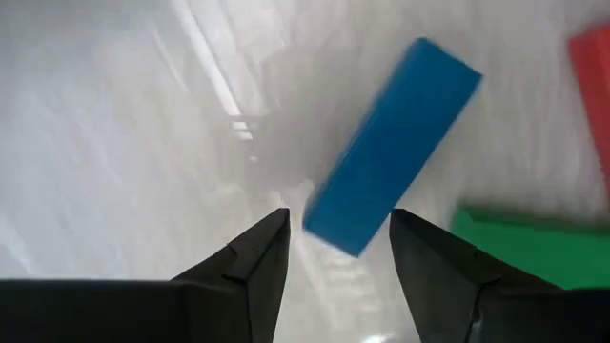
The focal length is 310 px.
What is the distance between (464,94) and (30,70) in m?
0.184

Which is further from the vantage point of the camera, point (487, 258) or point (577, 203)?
point (577, 203)

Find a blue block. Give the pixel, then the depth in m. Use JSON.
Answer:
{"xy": [391, 146], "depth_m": 0.123}

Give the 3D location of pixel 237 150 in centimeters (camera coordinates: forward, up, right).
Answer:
(14.2, 1.1, -3.2)

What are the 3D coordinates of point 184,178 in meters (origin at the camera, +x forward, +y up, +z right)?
(0.147, -0.002, -0.059)

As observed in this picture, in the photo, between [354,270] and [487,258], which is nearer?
[487,258]

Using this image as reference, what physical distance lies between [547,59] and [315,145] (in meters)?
0.104

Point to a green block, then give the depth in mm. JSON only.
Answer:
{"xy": [534, 250], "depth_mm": 136}

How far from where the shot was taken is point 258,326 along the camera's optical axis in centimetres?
6.8

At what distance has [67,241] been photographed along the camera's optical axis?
0.519ft

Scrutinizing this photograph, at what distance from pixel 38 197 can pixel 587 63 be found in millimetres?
255

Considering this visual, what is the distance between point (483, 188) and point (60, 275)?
22.2 cm

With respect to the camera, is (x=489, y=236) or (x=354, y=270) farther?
(x=354, y=270)

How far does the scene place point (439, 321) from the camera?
0.075 meters

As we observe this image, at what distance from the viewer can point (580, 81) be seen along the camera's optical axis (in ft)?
0.424

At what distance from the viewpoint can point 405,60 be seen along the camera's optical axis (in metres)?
0.123

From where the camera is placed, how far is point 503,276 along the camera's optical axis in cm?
6.2

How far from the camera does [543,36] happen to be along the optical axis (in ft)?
0.411

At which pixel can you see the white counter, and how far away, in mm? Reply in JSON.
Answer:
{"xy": [115, 143], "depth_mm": 143}

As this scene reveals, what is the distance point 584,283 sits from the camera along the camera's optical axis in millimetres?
139
